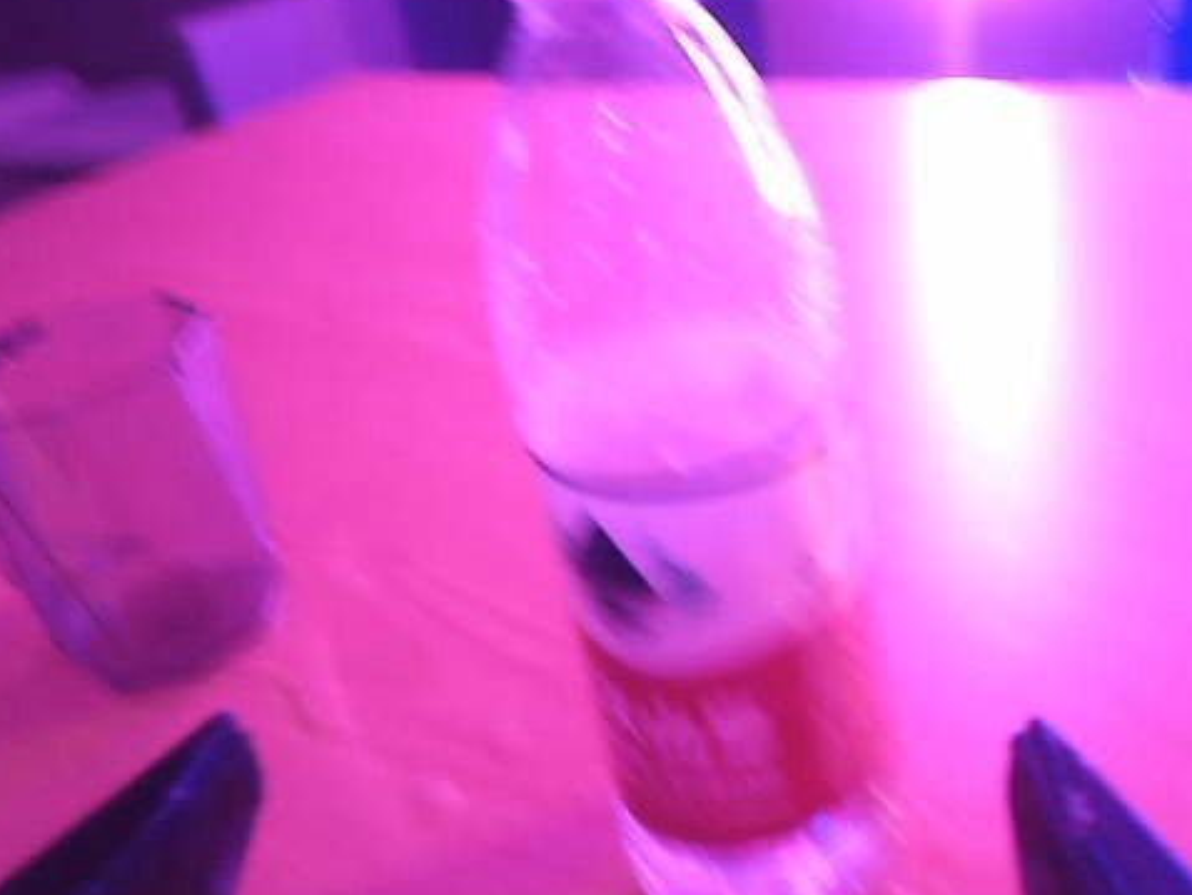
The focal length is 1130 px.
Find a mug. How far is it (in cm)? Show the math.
Location: (118, 522)
Edge pixels: (51, 315), (162, 685)
Size in pixels = √((162 - 51)² + (685 - 315)²) = 386 px
True size ≈ 12.5 cm
Depth = focal length · true size / size in pixels = 1130 · 12.5 / 386 = 36.6 cm
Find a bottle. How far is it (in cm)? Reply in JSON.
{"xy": [682, 474], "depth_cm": 20.0}
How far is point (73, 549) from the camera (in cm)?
33.2
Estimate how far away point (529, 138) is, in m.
0.190
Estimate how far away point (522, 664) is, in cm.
35.4
